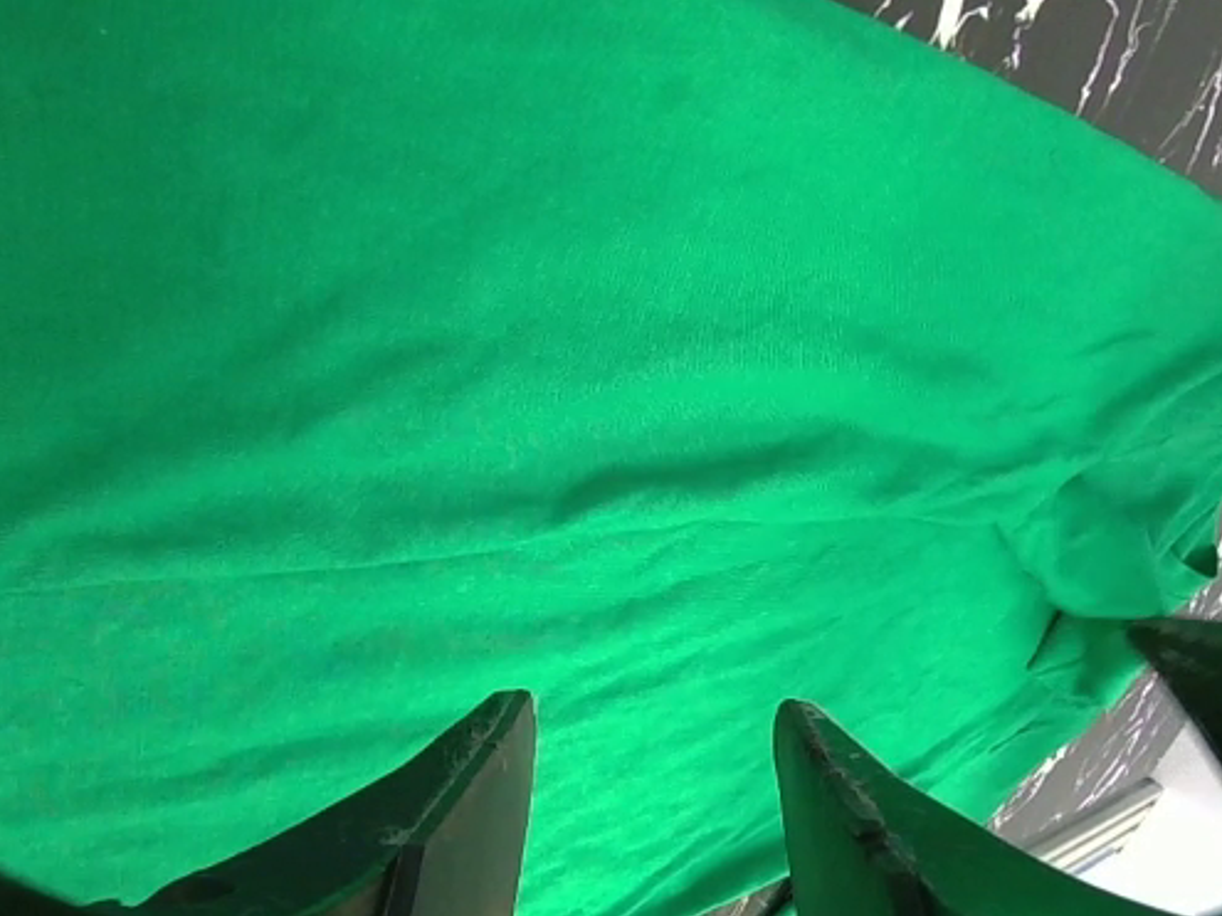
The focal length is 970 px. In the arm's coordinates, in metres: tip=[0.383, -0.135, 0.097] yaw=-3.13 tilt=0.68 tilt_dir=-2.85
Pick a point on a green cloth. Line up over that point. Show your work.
Green cloth: at (670, 359)
Where the gripper would land: (422, 489)
Error right in the picture: about 0.062 m
Error up in the picture: about 0.011 m
Picture right, in the arm's axes = (cos(yaw), sin(yaw)) = (cos(-3.13), sin(-3.13)) = (-1.000, -0.012)
Picture up, in the arm's axes = (-sin(yaw), cos(yaw)) = (0.012, -1.000)
Move = error right * picture right + error up * picture up = 0.062 * (-1.000, -0.012) + 0.011 * (0.012, -1.000) = (-0.062, -0.012) m
Goal = tip + move = (0.383, -0.135) + (-0.062, -0.012) = (0.321, -0.147) m
Length of the move = sqrt((-0.062)^2 + (-0.012)^2) = 0.063 m
Lined up to begin with (within 0.02 m)? 0.063 >= 0.02, so no
